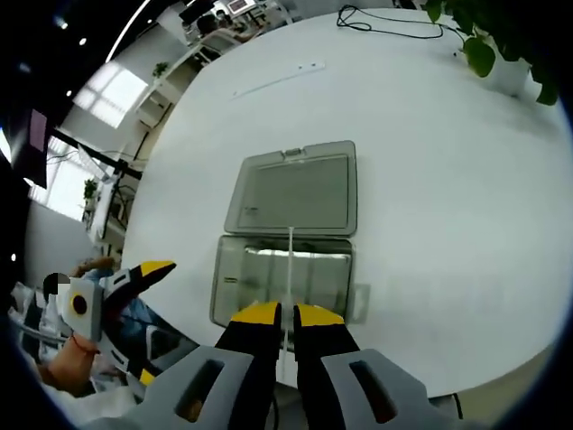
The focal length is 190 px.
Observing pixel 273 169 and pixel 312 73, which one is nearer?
pixel 273 169

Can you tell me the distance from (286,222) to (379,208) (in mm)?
107

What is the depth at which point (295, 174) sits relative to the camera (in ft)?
0.773

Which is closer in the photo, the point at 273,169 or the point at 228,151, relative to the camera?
the point at 273,169

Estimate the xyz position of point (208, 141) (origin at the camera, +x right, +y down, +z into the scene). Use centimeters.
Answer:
(-18.5, -17.6, 40.5)

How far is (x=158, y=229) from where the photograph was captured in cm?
40.3

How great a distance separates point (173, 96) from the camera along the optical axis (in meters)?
2.713

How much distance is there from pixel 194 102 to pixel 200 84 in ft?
0.603

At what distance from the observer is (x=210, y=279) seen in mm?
275

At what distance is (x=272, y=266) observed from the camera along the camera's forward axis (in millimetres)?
234

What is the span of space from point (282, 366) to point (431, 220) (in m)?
0.247

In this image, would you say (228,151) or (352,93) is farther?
(228,151)

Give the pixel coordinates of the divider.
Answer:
(290, 259)

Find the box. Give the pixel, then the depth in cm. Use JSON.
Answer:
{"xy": [243, 277], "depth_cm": 24.7}

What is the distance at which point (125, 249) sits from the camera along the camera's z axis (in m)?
0.508

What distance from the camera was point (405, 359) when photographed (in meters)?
0.129

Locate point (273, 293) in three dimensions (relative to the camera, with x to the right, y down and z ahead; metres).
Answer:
(-0.016, 0.096, 0.222)

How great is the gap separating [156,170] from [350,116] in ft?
1.991

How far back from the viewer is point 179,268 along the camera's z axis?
321mm
